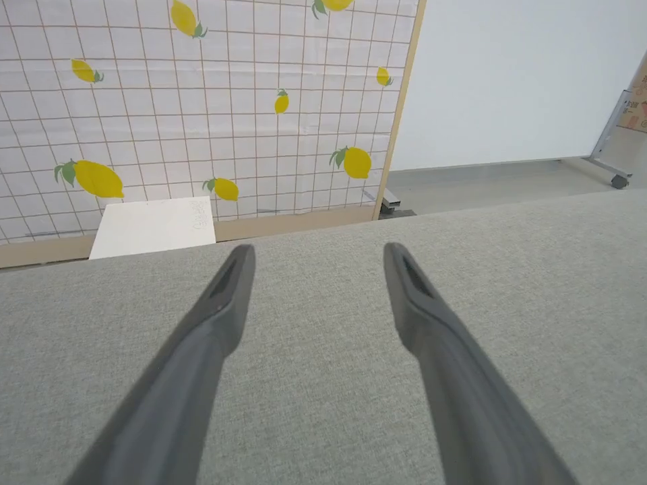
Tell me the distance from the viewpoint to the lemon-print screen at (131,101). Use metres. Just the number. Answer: 0.546
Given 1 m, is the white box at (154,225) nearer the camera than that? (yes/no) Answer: yes
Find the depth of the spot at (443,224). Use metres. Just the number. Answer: 0.339
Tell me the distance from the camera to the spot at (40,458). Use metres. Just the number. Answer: 0.136
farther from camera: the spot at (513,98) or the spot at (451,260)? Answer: spot at (513,98)
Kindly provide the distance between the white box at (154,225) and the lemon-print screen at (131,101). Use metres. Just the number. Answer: 0.223
